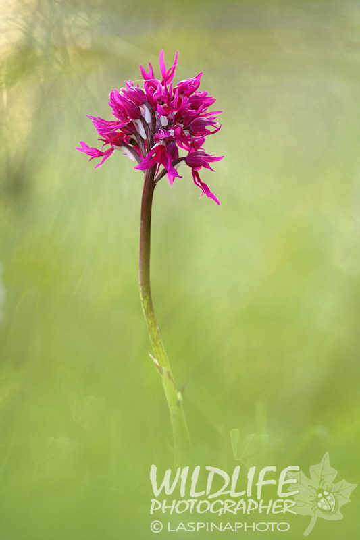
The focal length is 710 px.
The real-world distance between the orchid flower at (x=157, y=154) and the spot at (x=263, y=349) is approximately 18.3 centimetres.
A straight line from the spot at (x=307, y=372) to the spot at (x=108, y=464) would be 14.4 centimetres long.
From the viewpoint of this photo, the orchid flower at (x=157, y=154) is 36.2 centimetres away.
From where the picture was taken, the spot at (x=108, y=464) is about 44.0 centimetres away.
